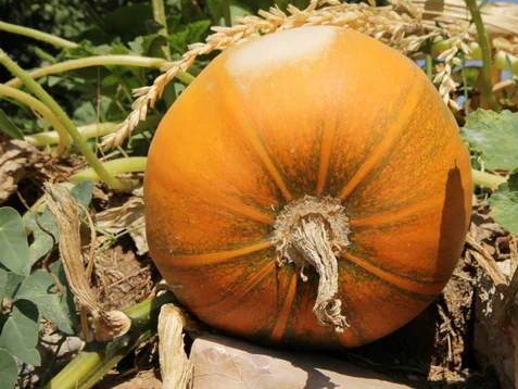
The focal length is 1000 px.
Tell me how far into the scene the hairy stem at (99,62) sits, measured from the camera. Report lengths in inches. approximately 37.4 in
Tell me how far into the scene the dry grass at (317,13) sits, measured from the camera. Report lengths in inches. approximately 32.5 in
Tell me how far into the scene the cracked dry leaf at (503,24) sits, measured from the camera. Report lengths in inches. approximately 44.7 in
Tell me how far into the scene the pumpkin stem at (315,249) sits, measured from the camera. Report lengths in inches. approximately 26.9 in
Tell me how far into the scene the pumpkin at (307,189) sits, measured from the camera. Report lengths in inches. approximately 27.7 in
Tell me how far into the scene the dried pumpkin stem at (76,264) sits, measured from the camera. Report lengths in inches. approximately 28.2 in
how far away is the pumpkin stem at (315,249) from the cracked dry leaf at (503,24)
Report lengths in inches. approximately 21.5 in
